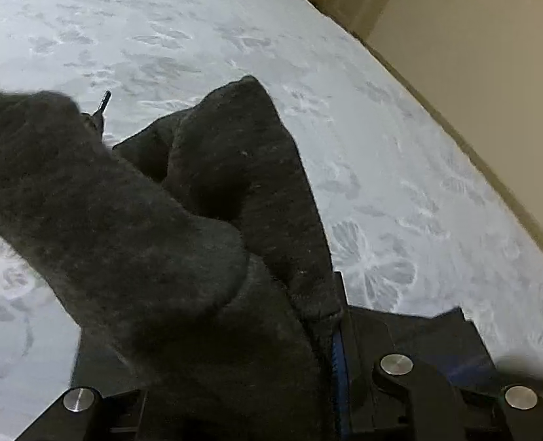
does the point at (206,43) exceed 50 inches in distance from the camera
(1) Yes
(2) No
(2)
does the point at (156,112) exceed 44 inches in distance from the camera
(1) No
(2) Yes
(1)
does the point at (440,154) exceed 10 inches in distance from the camera
(1) Yes
(2) No
(1)
does the point at (67,75) exceed 26 inches in distance from the camera
(1) No
(2) Yes
(1)
does the point at (269,31) exceed 30 inches in distance from the camera
(1) Yes
(2) No
(1)
does the point at (496,16) exceed 40 inches in distance from the camera
(1) No
(2) Yes
(2)
Can you tell how far the point at (198,16) is from the camera?
(1) 63.2 inches
(2) 32.9 inches
(2)
